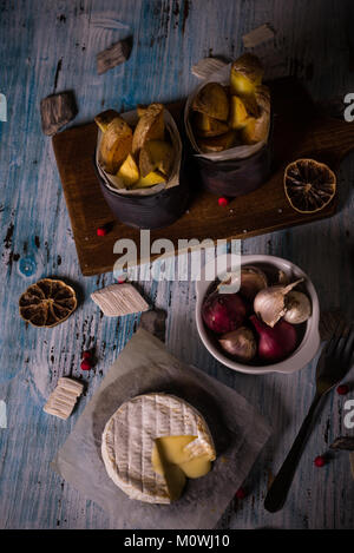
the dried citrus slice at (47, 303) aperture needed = 0.060 m
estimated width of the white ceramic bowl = 0.134 m
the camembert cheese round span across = 0.106 m
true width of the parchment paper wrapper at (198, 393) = 0.183 m
